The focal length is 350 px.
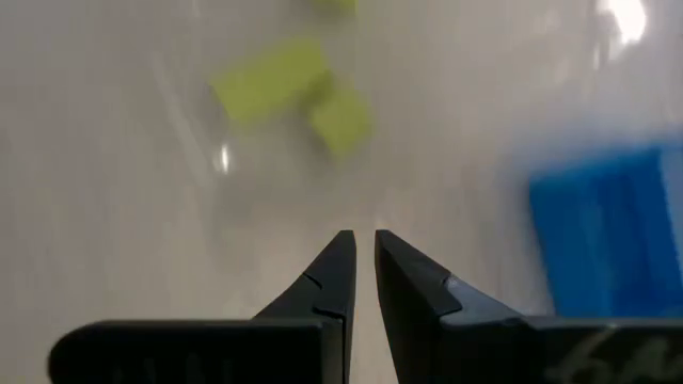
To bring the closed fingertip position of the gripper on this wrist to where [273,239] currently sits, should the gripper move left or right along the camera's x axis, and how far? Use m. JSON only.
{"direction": "left", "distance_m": 0.050}

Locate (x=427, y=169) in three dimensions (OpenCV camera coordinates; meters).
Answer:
(0.054, -0.012, 0.213)

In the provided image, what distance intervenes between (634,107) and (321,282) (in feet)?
0.860

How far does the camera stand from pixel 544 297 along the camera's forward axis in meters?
0.234

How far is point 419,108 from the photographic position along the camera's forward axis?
0.207m

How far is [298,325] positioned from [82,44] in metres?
0.216

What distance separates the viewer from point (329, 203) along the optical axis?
8.17 inches

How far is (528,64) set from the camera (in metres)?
0.213

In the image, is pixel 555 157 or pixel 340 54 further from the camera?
pixel 555 157

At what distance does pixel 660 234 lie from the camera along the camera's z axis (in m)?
0.237

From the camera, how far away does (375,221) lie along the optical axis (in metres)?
0.213

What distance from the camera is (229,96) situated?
0.589 feet

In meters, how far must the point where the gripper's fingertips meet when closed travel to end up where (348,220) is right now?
0.101

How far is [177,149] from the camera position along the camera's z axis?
7.59 inches

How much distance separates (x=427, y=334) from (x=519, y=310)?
204 millimetres

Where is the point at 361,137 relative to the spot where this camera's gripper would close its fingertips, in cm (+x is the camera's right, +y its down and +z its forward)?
(0.2, -4.8, 8.7)

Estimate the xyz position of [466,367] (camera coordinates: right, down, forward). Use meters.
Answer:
(0.020, 0.028, 0.053)

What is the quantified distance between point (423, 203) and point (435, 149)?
34 mm

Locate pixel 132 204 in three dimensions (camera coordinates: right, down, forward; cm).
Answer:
(-11.7, 0.9, 19.3)

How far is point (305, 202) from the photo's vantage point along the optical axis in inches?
8.10

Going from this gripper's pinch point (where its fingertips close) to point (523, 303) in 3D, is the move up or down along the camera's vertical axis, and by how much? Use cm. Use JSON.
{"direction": "down", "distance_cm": 6.0}

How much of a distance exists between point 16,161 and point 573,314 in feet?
1.110

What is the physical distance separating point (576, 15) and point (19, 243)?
1.162 feet

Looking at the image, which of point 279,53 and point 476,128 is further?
point 476,128
